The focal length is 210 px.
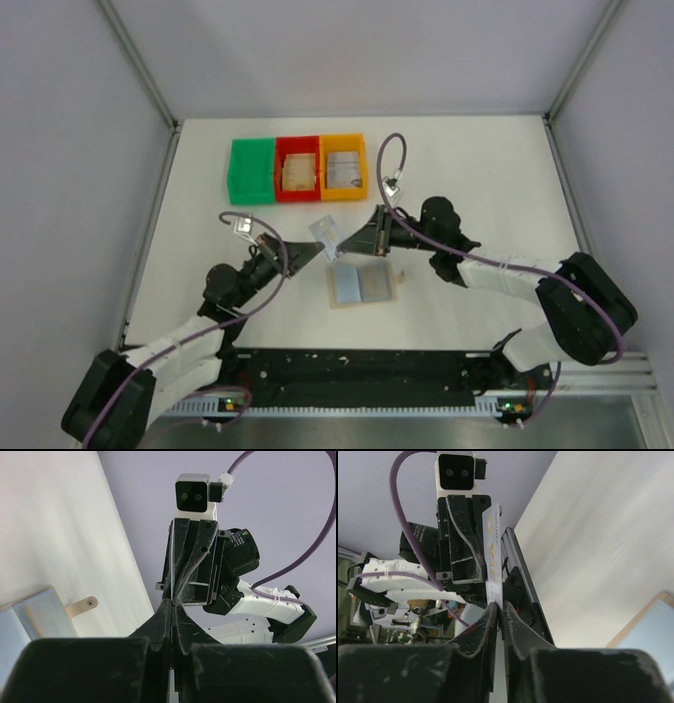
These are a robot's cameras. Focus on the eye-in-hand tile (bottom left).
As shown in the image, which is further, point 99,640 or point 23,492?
point 23,492

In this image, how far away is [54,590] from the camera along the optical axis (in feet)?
1.05

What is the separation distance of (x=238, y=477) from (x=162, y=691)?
82.6 cm

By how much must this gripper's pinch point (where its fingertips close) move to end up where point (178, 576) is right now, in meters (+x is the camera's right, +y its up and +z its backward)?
(0.007, 0.020, -0.055)

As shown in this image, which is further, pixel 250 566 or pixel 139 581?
pixel 139 581

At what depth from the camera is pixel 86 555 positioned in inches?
18.01

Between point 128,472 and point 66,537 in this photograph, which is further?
point 128,472

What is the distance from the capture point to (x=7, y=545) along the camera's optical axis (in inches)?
10.66

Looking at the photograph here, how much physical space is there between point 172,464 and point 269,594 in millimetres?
631

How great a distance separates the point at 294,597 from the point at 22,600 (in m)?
0.51

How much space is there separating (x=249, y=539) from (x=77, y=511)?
0.40 meters

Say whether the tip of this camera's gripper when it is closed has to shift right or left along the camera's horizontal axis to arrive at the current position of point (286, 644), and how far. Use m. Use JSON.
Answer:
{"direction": "right", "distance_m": 0.018}

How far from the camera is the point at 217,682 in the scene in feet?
0.10

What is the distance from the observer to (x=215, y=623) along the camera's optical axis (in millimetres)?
868

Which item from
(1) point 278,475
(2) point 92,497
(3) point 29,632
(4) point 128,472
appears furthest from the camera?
(4) point 128,472

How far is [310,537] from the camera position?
754 mm

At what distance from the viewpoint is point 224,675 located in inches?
1.21

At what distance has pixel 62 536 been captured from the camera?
39.5 centimetres

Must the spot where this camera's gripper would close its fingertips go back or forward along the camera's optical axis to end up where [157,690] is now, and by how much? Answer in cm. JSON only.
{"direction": "back", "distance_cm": 9.2}

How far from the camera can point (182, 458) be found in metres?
0.78

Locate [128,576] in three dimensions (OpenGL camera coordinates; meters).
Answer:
(-0.138, 0.002, -0.661)

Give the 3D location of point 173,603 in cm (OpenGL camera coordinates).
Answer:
(0.1, -1.7, -13.2)

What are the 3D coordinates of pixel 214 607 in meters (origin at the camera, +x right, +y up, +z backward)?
(0.078, -0.054, -0.364)

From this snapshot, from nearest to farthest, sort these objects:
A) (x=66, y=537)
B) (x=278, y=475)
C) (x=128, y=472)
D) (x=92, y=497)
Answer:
1. (x=66, y=537)
2. (x=92, y=497)
3. (x=278, y=475)
4. (x=128, y=472)

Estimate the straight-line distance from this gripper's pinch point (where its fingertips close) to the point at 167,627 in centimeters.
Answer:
5.7

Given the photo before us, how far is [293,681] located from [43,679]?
37 millimetres

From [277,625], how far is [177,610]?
1.490ft
